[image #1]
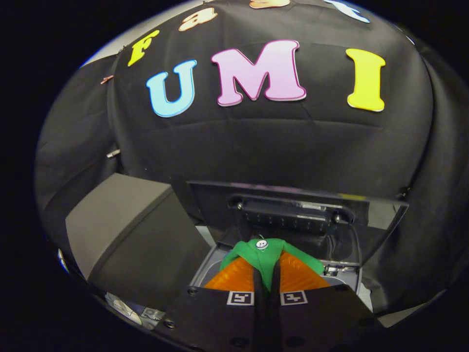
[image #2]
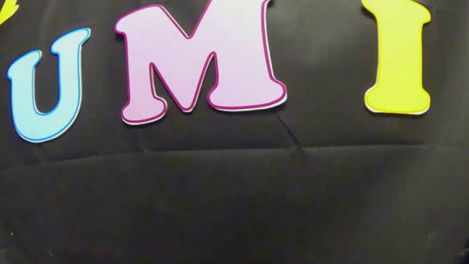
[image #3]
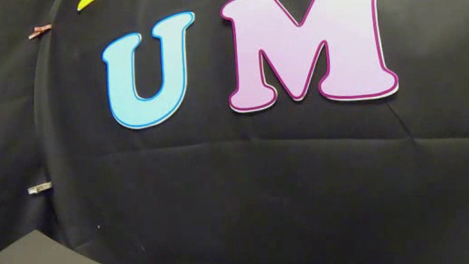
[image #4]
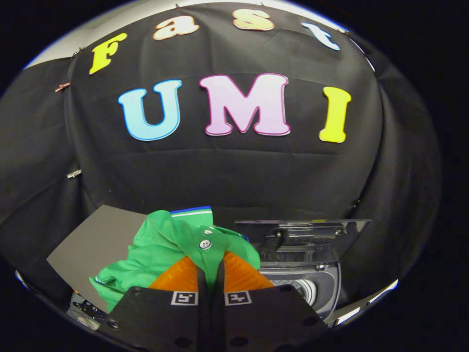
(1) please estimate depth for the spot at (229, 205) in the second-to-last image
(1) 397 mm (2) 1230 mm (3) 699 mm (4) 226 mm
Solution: (3)
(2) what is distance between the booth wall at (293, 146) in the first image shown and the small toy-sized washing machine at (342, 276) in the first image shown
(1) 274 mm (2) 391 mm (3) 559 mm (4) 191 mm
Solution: (3)
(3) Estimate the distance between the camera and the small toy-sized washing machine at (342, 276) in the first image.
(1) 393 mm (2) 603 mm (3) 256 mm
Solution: (3)
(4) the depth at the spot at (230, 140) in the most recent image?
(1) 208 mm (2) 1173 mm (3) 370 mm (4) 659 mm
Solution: (4)
